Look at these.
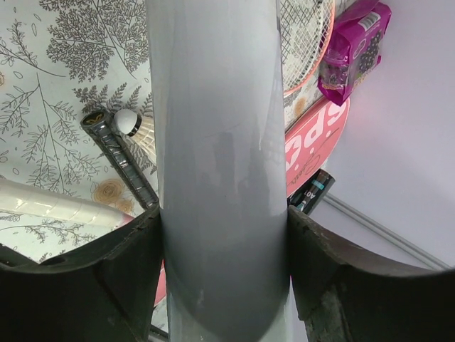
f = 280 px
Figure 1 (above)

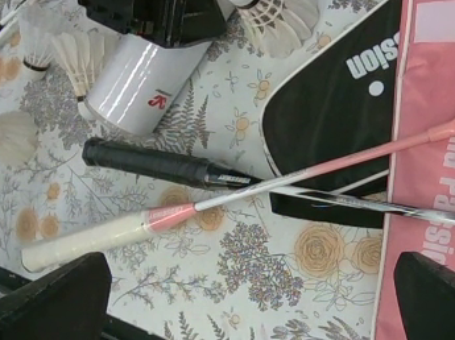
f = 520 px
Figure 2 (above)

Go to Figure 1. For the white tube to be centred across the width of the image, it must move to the right.
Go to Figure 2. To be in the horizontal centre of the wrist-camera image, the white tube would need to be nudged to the right.
